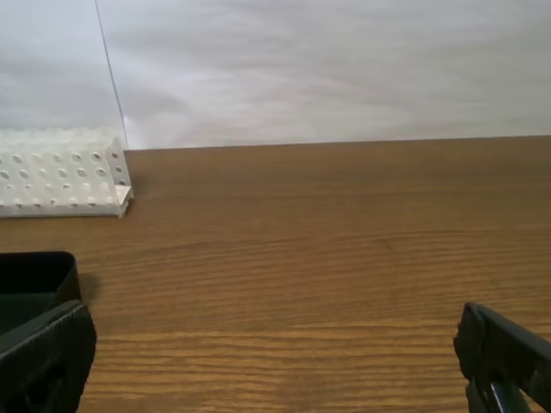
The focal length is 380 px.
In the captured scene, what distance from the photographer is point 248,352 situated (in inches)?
11.36

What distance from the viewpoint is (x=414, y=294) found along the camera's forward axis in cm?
33.9

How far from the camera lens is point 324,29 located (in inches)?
21.18

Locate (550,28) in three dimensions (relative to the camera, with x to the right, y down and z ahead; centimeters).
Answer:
(40.7, -26.4, 55.1)

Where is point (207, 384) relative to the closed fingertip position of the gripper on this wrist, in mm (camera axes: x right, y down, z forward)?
(-50, 98, 169)

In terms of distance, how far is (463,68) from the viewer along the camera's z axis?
22.73 inches

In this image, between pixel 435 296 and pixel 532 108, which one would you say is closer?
pixel 435 296

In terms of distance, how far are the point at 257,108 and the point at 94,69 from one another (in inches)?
9.73

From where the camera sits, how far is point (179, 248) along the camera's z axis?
0.401 meters

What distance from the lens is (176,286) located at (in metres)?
0.352

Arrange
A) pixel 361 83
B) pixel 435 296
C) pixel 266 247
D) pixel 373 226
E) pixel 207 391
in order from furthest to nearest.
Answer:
pixel 361 83 → pixel 373 226 → pixel 266 247 → pixel 435 296 → pixel 207 391

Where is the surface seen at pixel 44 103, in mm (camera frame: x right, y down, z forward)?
(-356, -158, 574)

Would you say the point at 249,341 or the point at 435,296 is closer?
the point at 249,341

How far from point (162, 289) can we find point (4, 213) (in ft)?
0.842

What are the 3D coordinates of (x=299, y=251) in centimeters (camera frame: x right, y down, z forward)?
(2.5, 4.8, 39.3)

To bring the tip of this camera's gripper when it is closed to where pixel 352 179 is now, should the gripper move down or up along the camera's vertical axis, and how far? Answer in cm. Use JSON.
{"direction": "up", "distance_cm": 6.8}

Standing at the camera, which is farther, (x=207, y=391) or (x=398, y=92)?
(x=398, y=92)

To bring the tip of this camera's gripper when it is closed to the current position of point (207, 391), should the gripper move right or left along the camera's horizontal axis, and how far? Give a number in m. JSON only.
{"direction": "left", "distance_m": 0.049}

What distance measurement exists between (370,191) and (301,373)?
28.6 centimetres

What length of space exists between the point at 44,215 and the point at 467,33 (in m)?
0.633

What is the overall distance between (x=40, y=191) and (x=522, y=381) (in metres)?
0.496

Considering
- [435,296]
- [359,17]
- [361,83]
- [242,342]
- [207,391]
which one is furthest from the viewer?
[361,83]

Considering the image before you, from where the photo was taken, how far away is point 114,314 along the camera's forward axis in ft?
1.058

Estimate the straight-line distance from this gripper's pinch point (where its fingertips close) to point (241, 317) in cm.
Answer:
23.2

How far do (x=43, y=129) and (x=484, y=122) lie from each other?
0.725 m

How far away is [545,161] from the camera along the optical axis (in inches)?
22.29

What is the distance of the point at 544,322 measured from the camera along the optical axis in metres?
0.308
